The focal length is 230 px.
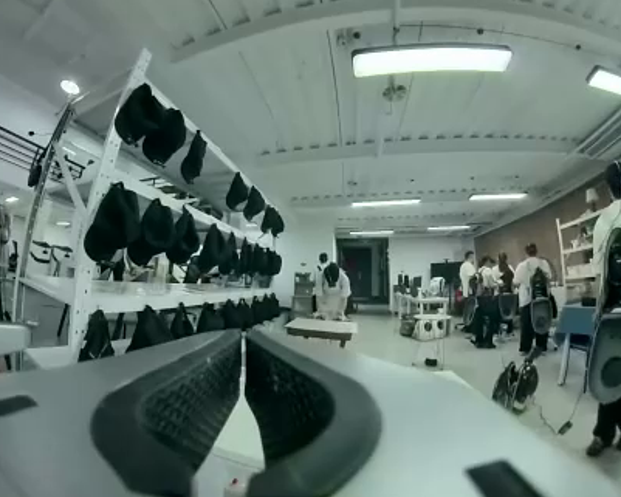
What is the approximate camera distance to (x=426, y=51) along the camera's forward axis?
3.984 ft

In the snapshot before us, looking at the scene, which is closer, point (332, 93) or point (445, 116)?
point (332, 93)

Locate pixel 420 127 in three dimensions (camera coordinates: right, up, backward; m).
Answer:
(1.430, 1.423, -2.669)

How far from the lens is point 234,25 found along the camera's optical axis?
47.00 inches

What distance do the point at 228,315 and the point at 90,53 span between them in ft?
8.158

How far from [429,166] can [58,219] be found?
793.3cm

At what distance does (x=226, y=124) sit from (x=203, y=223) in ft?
6.411

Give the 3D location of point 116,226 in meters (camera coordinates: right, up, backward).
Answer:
(-0.535, 0.047, -0.506)

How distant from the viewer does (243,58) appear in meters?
1.519

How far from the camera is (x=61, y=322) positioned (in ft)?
4.928

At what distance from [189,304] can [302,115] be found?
91.23 inches

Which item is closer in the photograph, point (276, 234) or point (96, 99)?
point (96, 99)

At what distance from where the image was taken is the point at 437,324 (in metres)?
4.652

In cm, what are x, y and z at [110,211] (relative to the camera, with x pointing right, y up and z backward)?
(-56.4, 9.3, -50.2)

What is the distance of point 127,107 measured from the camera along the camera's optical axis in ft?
1.735

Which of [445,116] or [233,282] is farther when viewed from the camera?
[445,116]

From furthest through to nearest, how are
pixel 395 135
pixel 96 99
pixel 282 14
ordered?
pixel 395 135 → pixel 282 14 → pixel 96 99

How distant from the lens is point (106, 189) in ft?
1.692

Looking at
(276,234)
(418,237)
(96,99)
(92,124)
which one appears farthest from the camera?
(418,237)

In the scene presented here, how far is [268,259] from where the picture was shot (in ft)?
6.862

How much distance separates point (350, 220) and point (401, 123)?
3.168m

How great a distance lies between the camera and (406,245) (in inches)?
220.69

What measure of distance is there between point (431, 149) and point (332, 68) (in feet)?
5.893
